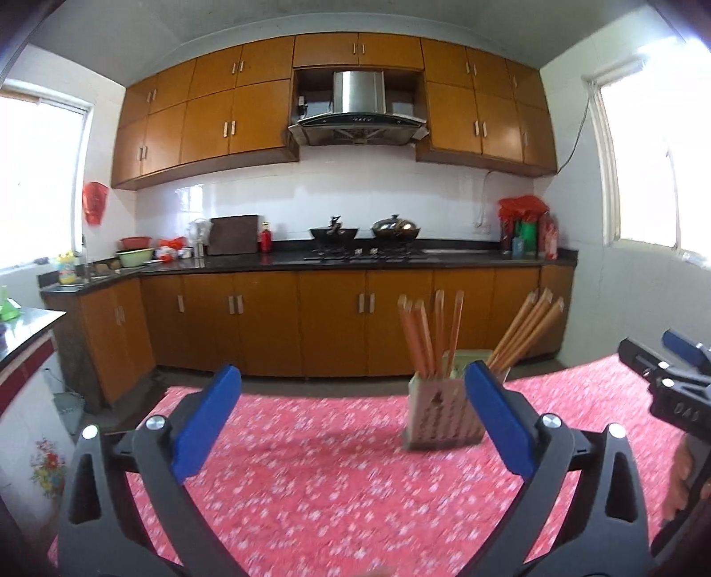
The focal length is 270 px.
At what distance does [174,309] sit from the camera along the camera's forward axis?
1467 mm

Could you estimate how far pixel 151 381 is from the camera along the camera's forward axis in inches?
56.66

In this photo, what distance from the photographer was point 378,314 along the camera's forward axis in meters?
1.513

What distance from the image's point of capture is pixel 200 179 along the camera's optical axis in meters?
1.837

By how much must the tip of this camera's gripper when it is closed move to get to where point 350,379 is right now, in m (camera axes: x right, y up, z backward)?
(-0.020, -0.530, -1.524)

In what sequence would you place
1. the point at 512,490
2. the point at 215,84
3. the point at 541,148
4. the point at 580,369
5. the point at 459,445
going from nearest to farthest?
1. the point at 512,490
2. the point at 459,445
3. the point at 580,369
4. the point at 215,84
5. the point at 541,148

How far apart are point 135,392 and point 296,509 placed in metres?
1.772

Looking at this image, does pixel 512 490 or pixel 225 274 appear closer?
pixel 512 490

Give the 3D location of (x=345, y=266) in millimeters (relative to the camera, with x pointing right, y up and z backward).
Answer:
(-43, 127, -1447)

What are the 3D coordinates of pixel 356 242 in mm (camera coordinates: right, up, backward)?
(17, 322, -1825)

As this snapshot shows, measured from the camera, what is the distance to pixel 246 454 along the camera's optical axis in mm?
329

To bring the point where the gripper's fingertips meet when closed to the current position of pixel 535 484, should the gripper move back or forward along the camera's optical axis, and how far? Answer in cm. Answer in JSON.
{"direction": "back", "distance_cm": 8.8}

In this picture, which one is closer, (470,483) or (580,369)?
(470,483)

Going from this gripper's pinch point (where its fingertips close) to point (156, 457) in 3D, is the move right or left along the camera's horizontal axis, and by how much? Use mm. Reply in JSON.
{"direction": "left", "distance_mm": 53}

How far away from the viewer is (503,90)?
4.547 ft

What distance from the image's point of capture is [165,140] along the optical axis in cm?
140.5

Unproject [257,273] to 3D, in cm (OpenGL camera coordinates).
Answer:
(-53.3, 9.2, -143.6)

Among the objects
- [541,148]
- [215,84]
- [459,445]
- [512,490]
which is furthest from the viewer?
[541,148]

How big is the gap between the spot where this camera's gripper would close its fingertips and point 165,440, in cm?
9.3

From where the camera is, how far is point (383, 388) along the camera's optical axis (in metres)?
1.553

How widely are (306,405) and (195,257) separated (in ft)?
5.862

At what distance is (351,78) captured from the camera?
1.417 metres

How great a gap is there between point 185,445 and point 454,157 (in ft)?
6.655

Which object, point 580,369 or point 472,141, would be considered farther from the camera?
point 472,141

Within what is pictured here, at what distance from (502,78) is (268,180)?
198.6cm

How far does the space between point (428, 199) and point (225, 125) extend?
1.547 meters

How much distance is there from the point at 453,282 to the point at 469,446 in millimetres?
1237
